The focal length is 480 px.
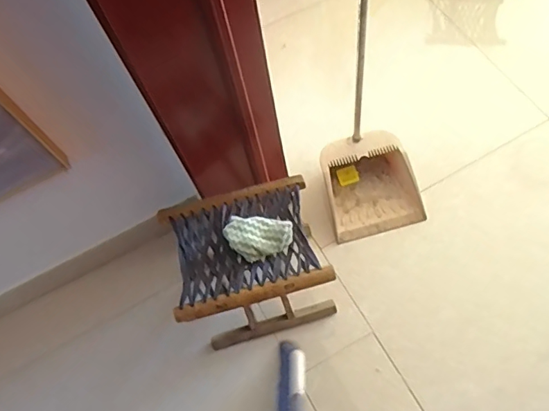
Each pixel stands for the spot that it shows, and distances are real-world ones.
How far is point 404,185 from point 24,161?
94.0 cm

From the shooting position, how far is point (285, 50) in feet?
5.488

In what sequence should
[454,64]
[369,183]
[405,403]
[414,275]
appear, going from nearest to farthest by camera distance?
[405,403]
[414,275]
[369,183]
[454,64]

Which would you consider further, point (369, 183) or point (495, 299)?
point (369, 183)

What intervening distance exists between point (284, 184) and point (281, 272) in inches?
7.75

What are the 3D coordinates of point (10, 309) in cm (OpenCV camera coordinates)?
(-72.2, 28.5, 135.7)

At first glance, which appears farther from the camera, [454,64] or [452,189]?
[454,64]

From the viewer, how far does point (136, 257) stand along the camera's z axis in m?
1.377

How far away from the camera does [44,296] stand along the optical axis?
1.369 m

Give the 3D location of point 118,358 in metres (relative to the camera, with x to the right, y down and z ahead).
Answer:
(-0.382, 0.377, 1.207)

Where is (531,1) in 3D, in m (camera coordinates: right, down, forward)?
(1.149, -0.914, 2.071)

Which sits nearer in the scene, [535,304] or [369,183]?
[535,304]

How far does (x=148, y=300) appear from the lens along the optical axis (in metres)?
1.285

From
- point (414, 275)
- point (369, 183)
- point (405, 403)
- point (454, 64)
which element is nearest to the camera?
point (405, 403)

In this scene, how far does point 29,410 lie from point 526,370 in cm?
118.1

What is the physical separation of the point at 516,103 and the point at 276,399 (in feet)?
3.730

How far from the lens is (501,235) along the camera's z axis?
1295mm

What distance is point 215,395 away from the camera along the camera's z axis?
1.205 m

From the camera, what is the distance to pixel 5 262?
1.201 metres

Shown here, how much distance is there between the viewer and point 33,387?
1213mm

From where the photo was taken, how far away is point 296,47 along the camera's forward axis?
5.502 ft

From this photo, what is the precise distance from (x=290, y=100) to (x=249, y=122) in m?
0.709

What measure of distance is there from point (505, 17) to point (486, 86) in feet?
2.337
